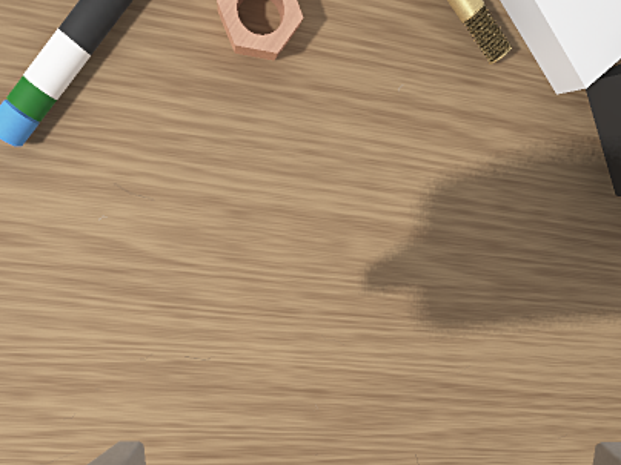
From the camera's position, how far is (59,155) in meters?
0.185

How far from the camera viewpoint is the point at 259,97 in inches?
7.60

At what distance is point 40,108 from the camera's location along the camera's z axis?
6.81 inches

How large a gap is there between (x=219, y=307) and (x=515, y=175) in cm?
13.9

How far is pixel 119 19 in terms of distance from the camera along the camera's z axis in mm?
182

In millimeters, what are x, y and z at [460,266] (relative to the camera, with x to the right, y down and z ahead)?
(66, 15, 216)

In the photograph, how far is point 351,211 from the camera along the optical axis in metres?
0.205

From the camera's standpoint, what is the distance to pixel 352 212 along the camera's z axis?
20.5 cm

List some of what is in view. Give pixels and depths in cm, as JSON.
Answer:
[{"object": "marker", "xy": [88, 25], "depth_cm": 17.0}, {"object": "bolt", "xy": [468, 3], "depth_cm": 18.8}]

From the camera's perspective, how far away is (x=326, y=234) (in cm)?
20.5

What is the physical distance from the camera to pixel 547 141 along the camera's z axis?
0.214 metres

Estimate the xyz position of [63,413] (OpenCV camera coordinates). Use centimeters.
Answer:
(-10.3, 7.6, 19.8)

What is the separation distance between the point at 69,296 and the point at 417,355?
149 mm
